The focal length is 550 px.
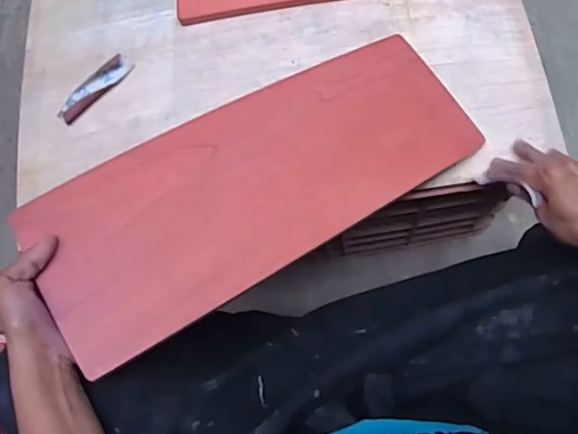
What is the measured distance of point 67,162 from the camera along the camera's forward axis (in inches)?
22.80

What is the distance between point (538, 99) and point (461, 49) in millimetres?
100

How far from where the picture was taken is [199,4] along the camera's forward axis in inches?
22.96

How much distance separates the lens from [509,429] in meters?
0.430

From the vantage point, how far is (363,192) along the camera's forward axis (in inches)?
18.33

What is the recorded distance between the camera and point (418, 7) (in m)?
0.566

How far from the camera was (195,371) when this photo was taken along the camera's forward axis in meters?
0.462

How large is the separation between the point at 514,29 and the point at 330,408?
44.1cm

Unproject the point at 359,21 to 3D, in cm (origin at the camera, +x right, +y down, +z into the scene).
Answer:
(7.4, -21.3, 56.6)

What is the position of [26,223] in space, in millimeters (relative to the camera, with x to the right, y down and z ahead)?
(-210, 6, 402)

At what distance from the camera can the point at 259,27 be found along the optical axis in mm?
577

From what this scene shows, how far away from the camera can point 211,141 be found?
457mm

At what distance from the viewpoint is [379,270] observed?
83.2 cm

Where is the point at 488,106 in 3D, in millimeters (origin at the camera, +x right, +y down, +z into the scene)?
(203, -114, 529)
